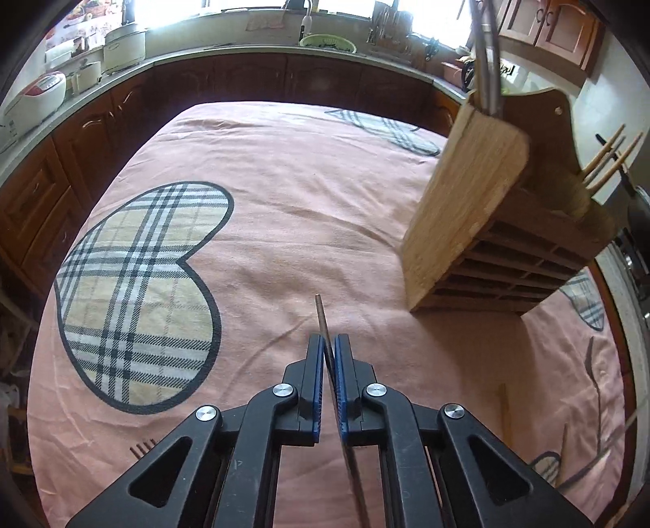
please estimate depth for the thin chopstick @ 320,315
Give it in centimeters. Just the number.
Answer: 16.7
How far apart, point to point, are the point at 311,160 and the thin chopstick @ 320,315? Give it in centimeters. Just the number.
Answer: 19.7
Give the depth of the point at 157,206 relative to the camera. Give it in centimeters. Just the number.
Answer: 19.6
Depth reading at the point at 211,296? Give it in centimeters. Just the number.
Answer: 16.0
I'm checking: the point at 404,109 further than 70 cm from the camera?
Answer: yes
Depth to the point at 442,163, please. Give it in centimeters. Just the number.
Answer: 15.0
